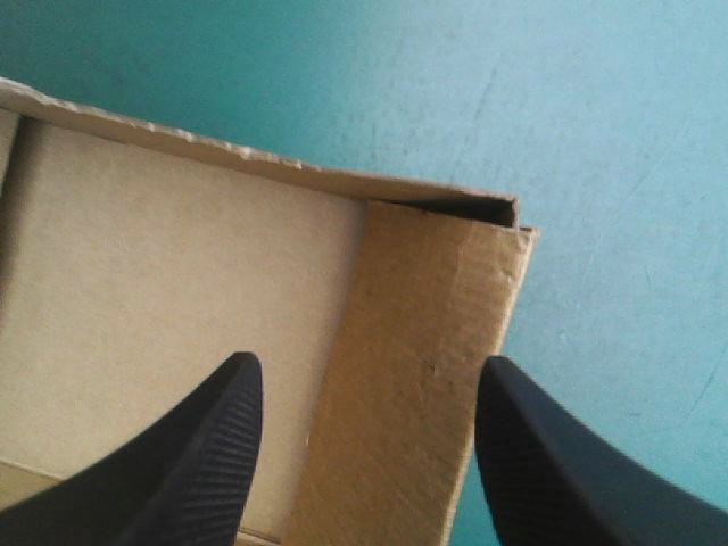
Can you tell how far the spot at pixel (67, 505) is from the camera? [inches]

2.6

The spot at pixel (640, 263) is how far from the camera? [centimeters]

25.9

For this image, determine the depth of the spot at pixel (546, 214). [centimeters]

26.2

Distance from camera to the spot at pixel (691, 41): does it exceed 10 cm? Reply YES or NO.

YES

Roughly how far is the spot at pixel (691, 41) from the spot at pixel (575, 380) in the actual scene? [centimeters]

16.3

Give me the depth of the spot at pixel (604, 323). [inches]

10.3

